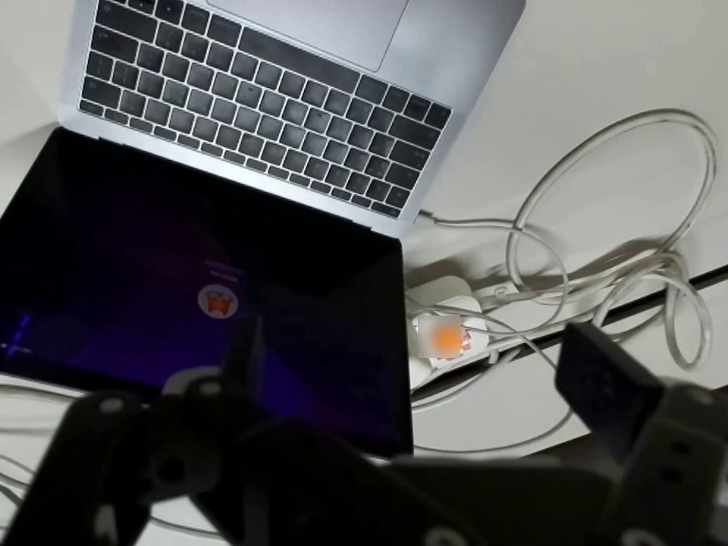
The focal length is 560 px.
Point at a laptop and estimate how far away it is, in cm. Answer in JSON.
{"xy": [304, 97], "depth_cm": 43.1}
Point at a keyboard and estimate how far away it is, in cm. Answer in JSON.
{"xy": [196, 80], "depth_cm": 41.9}
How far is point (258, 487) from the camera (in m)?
0.095
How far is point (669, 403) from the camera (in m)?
0.113
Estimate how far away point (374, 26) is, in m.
0.408
